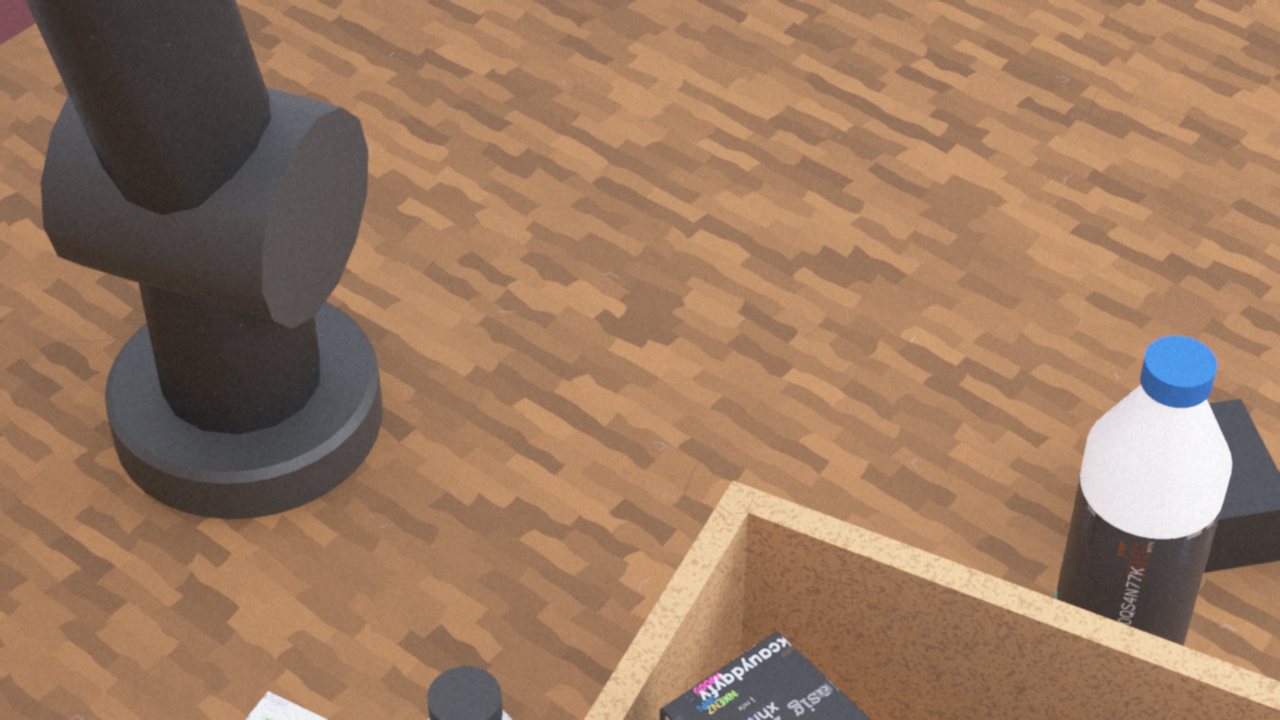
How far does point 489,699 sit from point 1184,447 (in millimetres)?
311

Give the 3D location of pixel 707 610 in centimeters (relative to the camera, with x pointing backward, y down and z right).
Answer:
(-101.2, 10.8, 2.9)

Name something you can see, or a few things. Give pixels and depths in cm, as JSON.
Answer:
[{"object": "bottle", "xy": [1149, 497], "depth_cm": 100.4}]

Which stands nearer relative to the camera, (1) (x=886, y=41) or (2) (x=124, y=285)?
(2) (x=124, y=285)

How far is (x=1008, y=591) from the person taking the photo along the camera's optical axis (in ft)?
3.25

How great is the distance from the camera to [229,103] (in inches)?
40.02

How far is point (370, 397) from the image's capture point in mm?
1190

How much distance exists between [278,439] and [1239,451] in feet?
1.55

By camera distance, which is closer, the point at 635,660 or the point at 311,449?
the point at 635,660

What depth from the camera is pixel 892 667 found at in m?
1.05

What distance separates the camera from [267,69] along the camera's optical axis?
1.43 meters

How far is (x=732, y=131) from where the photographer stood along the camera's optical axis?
138.5cm

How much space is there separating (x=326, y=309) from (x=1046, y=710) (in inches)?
17.26

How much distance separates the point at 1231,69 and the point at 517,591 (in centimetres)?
58.0

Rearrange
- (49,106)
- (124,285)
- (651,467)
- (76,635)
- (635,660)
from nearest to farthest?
(635,660) < (76,635) < (651,467) < (124,285) < (49,106)

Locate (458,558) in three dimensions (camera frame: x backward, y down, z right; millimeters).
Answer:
(-1159, 98, -89)

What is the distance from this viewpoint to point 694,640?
3.308ft

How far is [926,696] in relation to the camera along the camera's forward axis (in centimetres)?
105.0
